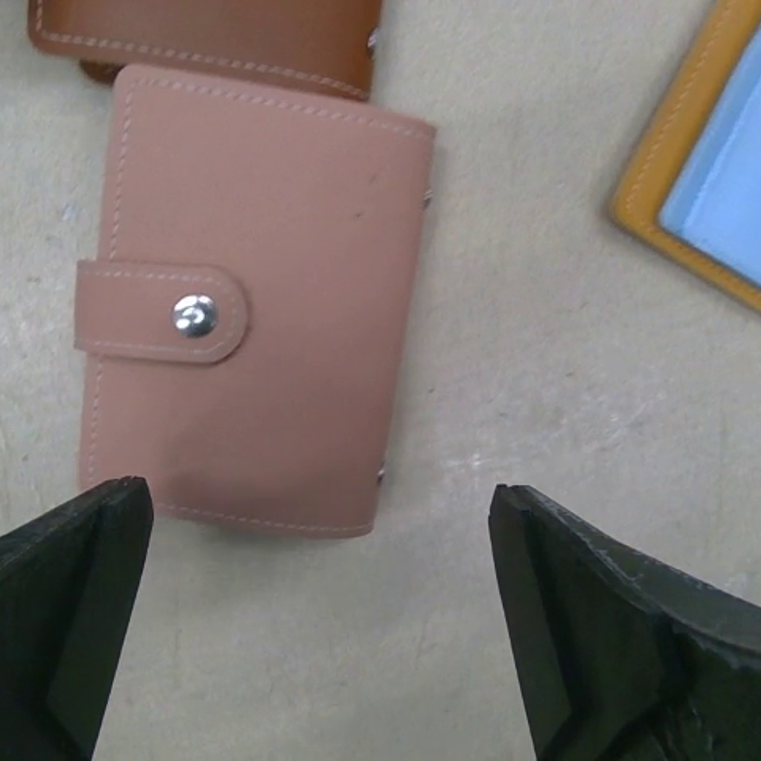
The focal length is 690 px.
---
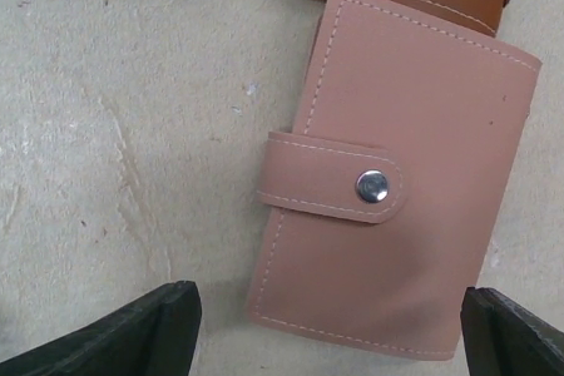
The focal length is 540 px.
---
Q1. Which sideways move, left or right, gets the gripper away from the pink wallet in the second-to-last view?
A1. right

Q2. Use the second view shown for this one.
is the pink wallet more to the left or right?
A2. right

